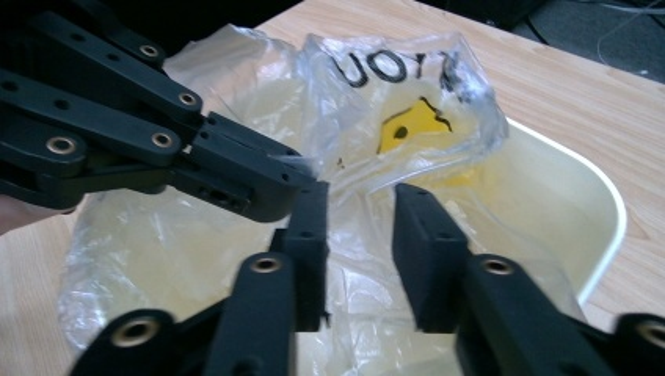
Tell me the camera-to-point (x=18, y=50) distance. about 99 mm
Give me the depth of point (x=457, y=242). about 73 mm
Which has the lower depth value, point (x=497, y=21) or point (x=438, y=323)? point (x=438, y=323)
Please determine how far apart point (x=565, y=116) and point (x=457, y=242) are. about 322 mm
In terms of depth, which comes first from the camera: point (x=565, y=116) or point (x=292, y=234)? point (x=292, y=234)
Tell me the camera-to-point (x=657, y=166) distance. about 274 mm
